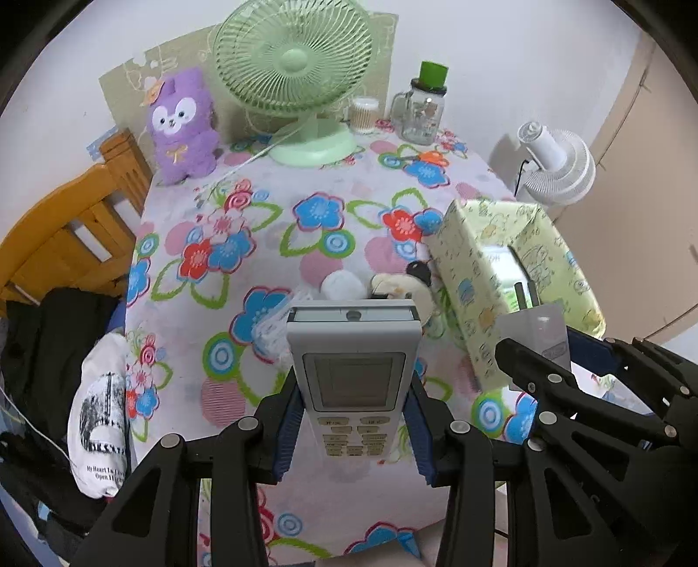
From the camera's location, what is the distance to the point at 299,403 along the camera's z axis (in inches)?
3.94

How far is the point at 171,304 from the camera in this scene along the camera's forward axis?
11.76 inches

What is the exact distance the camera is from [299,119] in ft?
1.301

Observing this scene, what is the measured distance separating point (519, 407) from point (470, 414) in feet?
0.237

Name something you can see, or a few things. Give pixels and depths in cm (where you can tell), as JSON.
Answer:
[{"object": "white remote control", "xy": [353, 362], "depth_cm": 9.0}, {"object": "wooden chair", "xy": [65, 235]}]

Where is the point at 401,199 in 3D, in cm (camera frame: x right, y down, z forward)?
(7.8, -16.7, 39.8)

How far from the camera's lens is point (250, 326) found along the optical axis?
11.61 inches

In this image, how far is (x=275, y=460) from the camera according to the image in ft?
0.216

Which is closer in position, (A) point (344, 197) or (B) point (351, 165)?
(A) point (344, 197)

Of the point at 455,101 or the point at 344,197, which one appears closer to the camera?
the point at 344,197

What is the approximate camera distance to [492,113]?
572 mm

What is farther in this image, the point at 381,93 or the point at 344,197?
the point at 381,93

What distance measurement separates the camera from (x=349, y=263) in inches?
13.34

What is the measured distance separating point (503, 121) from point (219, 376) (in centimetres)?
97.8

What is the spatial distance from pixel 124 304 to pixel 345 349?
86.5 cm

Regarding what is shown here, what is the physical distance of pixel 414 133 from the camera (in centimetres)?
45.8

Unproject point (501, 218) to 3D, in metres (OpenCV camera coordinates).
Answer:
(0.193, -0.111, 0.295)

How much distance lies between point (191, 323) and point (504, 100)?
0.935 metres
